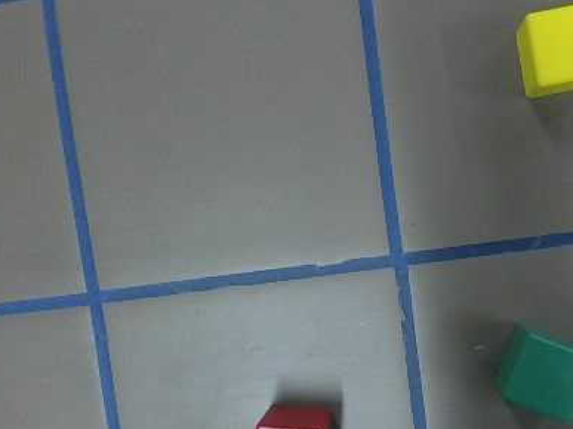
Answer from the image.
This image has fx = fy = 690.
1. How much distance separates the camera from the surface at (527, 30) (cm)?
45.0
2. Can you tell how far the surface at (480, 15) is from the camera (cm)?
50.1
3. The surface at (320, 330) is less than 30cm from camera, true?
no
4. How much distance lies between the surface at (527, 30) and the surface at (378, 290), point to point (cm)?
21.2
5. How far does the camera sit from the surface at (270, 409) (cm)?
51.9
